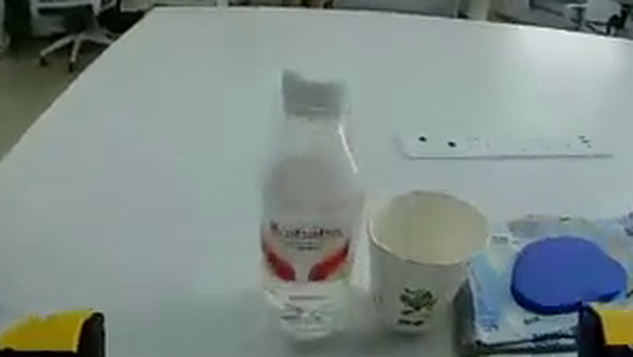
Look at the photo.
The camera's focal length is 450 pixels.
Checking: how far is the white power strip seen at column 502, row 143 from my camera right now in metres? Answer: 0.515
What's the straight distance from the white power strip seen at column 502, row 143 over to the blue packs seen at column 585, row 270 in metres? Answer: 0.224
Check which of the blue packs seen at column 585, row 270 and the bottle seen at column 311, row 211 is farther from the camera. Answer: blue packs
